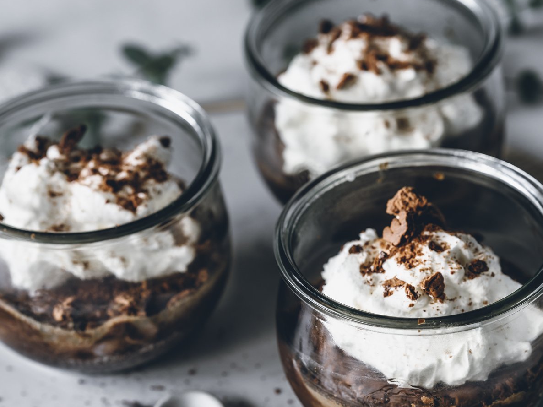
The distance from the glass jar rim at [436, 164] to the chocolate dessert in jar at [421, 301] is 6 centimetres.
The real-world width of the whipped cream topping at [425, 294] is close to 6 centimetres.
